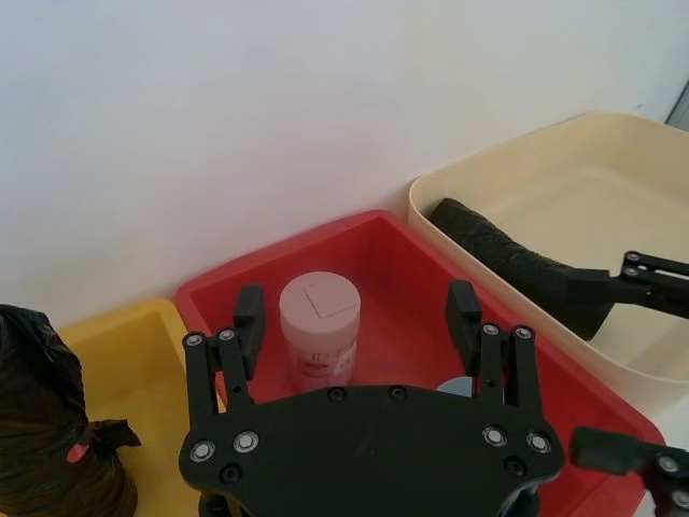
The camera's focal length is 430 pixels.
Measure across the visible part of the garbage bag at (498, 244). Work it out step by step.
Actual size: about 17.3 cm
Endpoints: (441, 201), (602, 322)
Apparent size = sqrt((602 - 441)^2 + (322 - 201)^2) = 201 px
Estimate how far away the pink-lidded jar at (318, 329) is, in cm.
26.1
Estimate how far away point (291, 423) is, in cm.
10.7
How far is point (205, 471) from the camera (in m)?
0.10
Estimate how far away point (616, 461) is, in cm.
13.5
